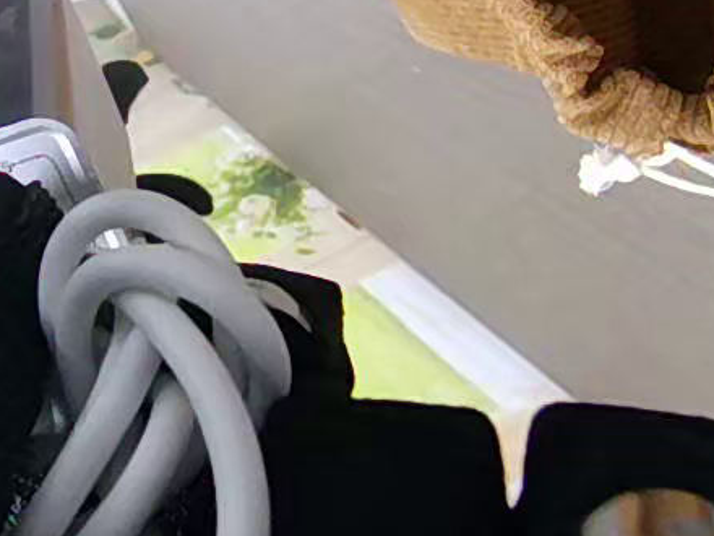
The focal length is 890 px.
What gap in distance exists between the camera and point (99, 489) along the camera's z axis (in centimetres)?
7.8

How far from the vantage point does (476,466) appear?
0.255ft

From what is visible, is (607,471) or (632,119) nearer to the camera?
(607,471)

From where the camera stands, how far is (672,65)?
281mm

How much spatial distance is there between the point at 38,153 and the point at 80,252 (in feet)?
0.113

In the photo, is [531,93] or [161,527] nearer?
[161,527]

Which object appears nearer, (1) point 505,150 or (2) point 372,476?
(2) point 372,476

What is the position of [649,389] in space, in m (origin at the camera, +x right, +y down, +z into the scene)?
(0.135, 0.057, 0.468)

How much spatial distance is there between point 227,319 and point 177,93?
81.2 cm

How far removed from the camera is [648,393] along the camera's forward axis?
18.63 inches

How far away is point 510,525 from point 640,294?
0.357m

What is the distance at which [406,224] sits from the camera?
1.984 ft

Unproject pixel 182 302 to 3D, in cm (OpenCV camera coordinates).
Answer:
(-1.7, 0.3, 8.3)

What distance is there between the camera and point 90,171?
11.5 cm

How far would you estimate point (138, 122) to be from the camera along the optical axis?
84.4 cm

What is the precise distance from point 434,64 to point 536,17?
206 mm

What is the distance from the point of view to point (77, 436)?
76 millimetres
